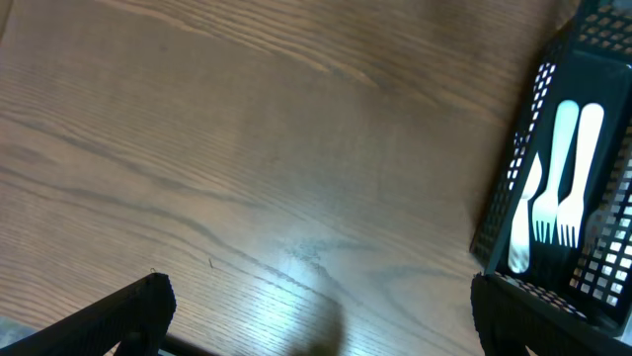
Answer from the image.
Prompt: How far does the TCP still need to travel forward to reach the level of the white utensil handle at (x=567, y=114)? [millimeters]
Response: 280 millimeters ahead.

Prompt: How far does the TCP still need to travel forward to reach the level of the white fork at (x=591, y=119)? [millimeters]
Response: 276 millimeters ahead.

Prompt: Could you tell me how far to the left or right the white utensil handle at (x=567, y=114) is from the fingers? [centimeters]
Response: 27.8 centimeters right, roughly.

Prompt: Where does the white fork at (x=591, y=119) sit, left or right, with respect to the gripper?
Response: Right, judging by the image.

